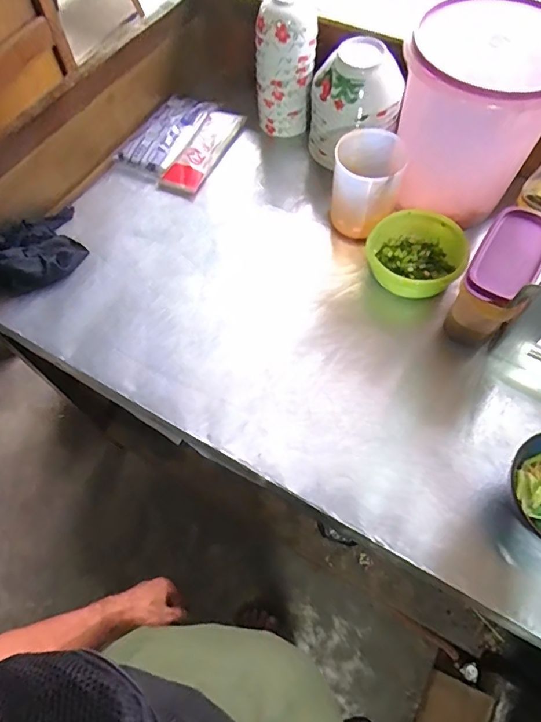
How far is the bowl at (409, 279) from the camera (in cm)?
78.1
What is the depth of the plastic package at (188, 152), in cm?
94.4
